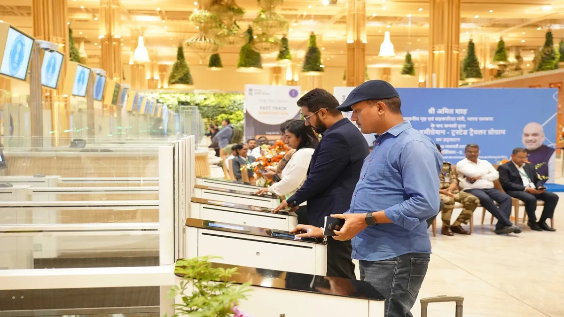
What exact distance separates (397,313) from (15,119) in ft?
21.4

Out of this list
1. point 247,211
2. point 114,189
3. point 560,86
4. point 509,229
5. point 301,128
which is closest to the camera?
point 114,189

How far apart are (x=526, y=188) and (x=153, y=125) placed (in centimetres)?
694

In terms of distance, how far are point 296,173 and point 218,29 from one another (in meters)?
5.75

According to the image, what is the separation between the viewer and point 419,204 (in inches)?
74.4

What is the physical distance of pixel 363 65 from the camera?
17281 millimetres

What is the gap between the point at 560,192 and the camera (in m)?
11.7

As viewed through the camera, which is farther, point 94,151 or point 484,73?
point 484,73

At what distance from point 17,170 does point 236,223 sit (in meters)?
1.31

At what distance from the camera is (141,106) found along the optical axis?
14.8 metres

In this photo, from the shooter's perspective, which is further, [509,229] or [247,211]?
[509,229]

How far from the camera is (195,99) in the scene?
990 inches

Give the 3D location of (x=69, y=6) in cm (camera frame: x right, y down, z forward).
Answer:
(-708, -506, 1775)

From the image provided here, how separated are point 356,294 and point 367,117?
27.5 inches

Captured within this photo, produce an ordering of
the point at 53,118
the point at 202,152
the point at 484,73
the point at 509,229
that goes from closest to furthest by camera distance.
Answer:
the point at 509,229
the point at 53,118
the point at 202,152
the point at 484,73

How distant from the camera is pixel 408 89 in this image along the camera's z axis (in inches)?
379

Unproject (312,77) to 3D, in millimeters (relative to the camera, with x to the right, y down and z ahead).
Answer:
(1603, -4274, 28172)

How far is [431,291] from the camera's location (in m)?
4.59

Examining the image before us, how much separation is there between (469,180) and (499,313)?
391cm

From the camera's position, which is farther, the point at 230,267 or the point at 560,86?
the point at 560,86

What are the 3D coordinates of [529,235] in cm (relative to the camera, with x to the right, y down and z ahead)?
(335, 104, 722)

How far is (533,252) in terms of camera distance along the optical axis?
6152mm

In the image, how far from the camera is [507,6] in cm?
1758
